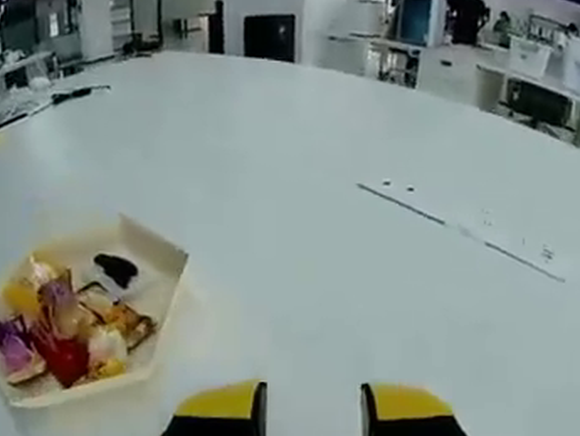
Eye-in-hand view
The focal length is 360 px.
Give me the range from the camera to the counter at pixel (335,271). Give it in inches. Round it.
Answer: 13 inches
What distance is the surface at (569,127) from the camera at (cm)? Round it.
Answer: 223 centimetres
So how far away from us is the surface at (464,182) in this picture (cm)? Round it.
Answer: 48 centimetres
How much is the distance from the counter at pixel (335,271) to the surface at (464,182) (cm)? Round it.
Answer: 28 centimetres
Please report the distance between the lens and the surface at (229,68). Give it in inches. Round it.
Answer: 45 inches
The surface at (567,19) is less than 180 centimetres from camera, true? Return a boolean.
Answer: False
